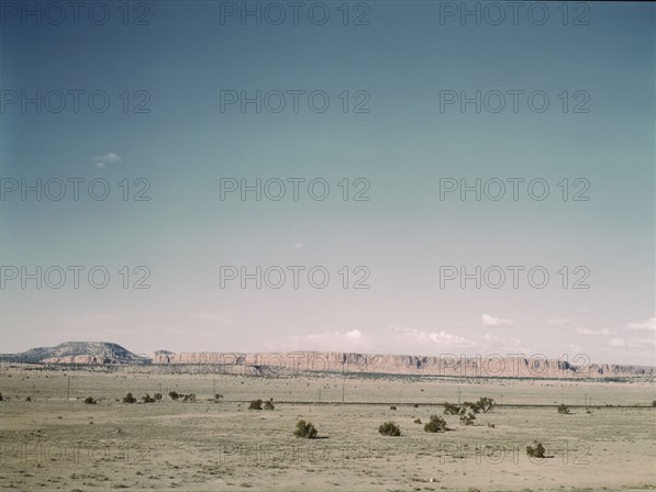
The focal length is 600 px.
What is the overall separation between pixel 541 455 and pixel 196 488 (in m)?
19.0

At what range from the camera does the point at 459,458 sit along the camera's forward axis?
3195cm

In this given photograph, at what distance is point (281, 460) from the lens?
3007 cm

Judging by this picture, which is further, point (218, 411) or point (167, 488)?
point (218, 411)

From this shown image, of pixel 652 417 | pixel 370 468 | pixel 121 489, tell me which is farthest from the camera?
pixel 652 417

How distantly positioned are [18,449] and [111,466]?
767 centimetres

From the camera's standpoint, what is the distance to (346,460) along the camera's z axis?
99.8 feet

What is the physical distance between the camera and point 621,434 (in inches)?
1745

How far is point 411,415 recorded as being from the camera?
56904 mm

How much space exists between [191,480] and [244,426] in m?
19.9

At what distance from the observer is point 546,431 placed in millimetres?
45944

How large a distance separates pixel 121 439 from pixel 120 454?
18.5 feet

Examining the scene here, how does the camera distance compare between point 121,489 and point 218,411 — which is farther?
point 218,411

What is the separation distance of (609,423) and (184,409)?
1550 inches

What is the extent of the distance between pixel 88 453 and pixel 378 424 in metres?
23.9

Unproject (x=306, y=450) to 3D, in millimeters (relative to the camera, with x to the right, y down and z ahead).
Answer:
(-1222, 11414, 33336)

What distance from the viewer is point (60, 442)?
115 feet

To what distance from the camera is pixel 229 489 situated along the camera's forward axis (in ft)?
77.3

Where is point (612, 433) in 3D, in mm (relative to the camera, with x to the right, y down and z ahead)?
(21368, 14095, 45042)

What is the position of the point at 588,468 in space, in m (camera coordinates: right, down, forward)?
(12.85, 11.00, 29.60)

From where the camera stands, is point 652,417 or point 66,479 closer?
point 66,479

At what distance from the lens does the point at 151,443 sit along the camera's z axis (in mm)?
35452

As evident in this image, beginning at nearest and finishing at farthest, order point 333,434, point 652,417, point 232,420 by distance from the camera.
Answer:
point 333,434
point 232,420
point 652,417
